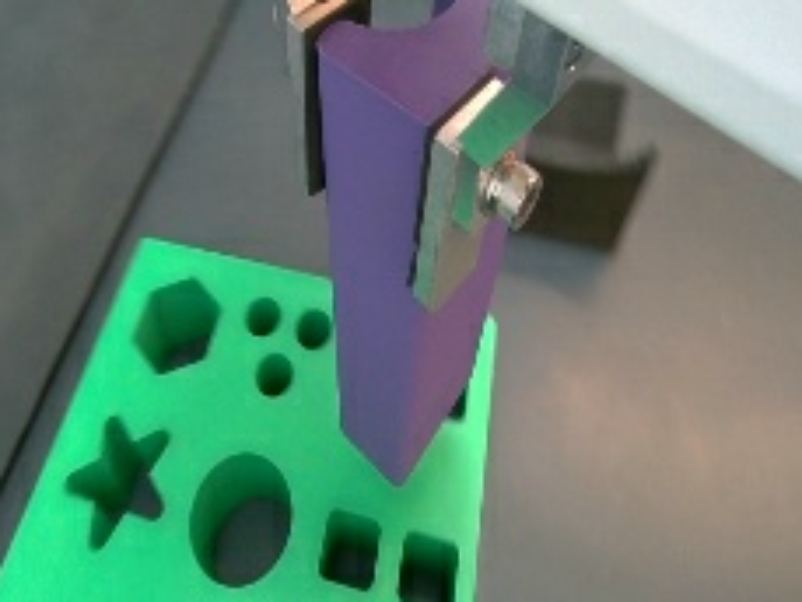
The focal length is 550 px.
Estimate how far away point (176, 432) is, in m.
0.302
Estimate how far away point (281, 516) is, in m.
0.328
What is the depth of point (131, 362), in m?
0.322
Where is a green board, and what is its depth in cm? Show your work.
Location: (204, 400)
Endpoints: (29, 504), (476, 541)
Apparent size = √((476 − 29)² + (541 − 504)²) = 449 px
Actual size ≈ 23.2 cm
Distance = focal length × actual size ÷ apparent size = 550 × 23.2 ÷ 449 = 28.4 cm
